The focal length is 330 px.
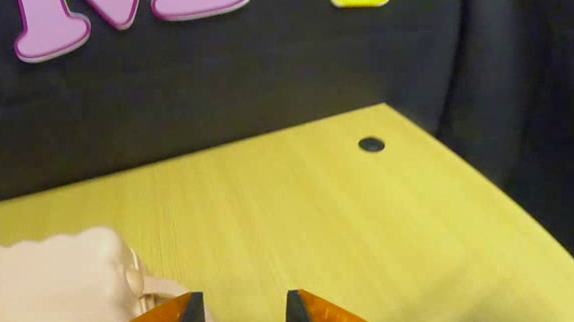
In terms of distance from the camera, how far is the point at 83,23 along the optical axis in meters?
0.31

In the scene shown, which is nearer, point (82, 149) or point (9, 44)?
point (9, 44)

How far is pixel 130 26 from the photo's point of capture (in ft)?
1.13

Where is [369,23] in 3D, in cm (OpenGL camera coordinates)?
(15.0, 26.4, -49.0)

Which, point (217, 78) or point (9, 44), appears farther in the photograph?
point (217, 78)

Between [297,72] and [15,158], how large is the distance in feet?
1.73

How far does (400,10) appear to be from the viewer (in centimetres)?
48.8

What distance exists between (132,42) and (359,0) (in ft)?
1.18

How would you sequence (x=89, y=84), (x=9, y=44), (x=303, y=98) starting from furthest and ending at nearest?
(x=303, y=98)
(x=89, y=84)
(x=9, y=44)

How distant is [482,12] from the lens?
48.2cm

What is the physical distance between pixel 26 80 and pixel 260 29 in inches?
13.95

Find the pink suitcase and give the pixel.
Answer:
[46,304]

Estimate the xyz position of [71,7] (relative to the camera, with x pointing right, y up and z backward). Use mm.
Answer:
(-257, 216, -282)

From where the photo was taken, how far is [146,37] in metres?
0.37

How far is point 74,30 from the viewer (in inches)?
12.05

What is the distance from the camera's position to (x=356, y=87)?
57.7 centimetres

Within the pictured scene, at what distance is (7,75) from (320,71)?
501mm

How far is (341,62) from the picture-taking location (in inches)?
20.84
